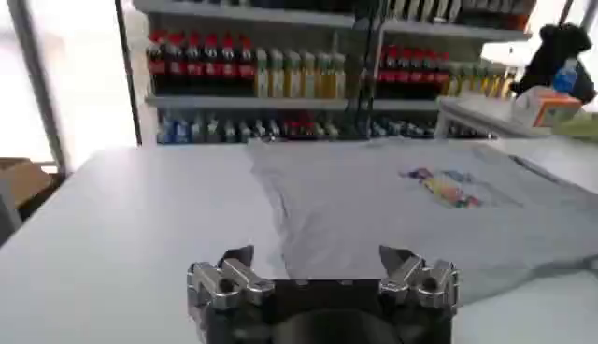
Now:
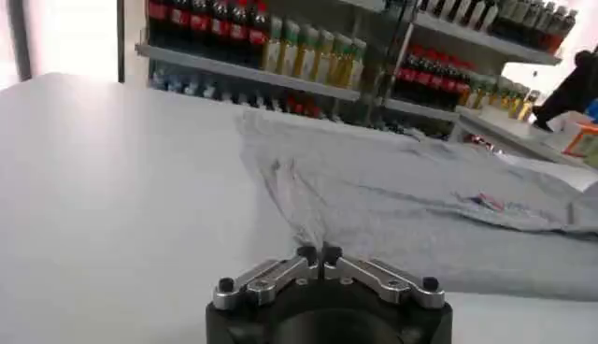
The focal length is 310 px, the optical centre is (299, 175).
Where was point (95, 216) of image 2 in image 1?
[160, 244]
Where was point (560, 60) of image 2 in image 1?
[530, 34]
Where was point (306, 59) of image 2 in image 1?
[293, 81]
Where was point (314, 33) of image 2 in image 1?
[296, 56]
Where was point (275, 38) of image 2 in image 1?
[262, 69]
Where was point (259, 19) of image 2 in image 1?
[245, 55]
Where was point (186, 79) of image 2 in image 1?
[191, 117]
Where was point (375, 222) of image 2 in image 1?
[339, 219]
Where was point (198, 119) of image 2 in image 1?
[209, 163]
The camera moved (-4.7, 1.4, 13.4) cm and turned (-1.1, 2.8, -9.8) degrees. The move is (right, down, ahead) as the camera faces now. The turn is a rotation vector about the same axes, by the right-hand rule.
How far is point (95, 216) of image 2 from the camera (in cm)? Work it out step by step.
In image 1: (160, 244)
Lens distortion: small
Corrected for the turn = (160, 244) rotated by (1.1, -2.8, 9.8) degrees = (132, 213)
Disparity in x = 132 − 95 = 37 px
Pixels from centre = 132 − 299 = -167 px
Depth = (focal length × move right − pixels from centre × move ahead) ÷ disparity = (310 × (-4.7) − (-167) × 13.4) ÷ 37 = (-1457 − (-2237.8)) ÷ 37 = 780.8 ÷ 37 = 21.1 cm
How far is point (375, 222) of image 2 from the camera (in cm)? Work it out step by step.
In image 1: (339, 219)
Lens distortion: small
Corrected for the turn = (339, 219) rotated by (1.1, -2.8, 9.8) degrees = (316, 218)
Disparity in x = 316 − 375 = -59 px
Pixels from centre = 316 − 299 = 17 px
Depth = (focal length × move right − pixels from centre × move ahead) ÷ disparity = (310 × (-4.7) − 17 × 13.4) ÷ (-59) = (-1457 − 227.8) ÷ (-59) = -1684.8 ÷ (-59) = 28.6 cm
